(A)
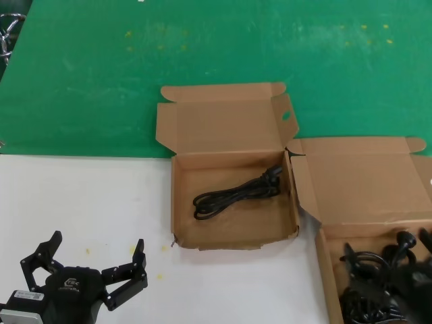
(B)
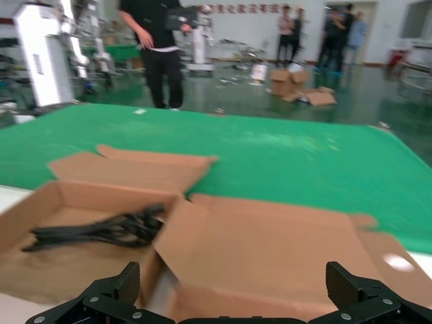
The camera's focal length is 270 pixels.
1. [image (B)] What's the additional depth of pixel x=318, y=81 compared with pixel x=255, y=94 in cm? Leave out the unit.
82
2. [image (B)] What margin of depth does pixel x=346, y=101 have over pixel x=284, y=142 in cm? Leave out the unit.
307
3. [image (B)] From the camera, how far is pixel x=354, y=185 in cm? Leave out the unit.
54
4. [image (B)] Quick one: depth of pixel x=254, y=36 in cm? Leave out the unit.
579
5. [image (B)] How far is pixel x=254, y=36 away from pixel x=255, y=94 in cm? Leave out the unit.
237
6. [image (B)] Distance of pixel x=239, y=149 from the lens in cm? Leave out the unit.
70
